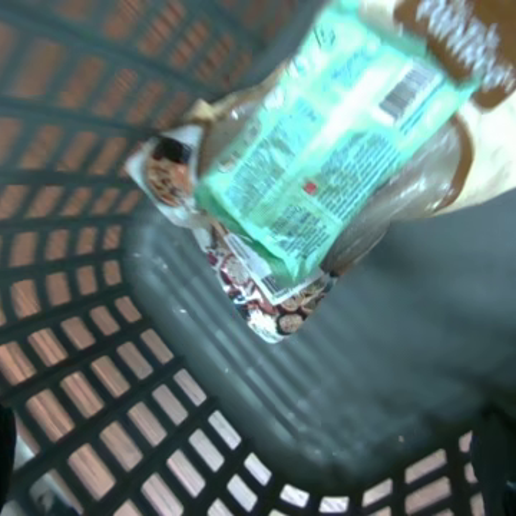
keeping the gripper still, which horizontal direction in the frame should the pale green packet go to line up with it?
Left
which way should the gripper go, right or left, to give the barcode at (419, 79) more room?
Left
